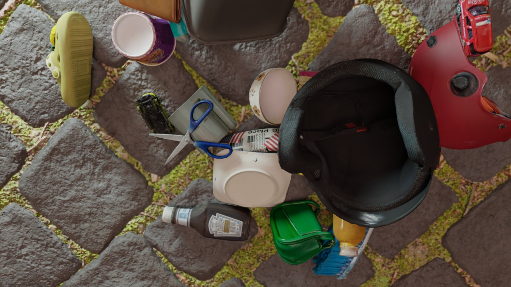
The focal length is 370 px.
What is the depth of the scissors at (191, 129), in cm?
71.6
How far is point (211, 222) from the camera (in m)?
0.80
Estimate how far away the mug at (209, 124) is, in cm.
74.3
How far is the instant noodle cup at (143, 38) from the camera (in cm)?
71.8
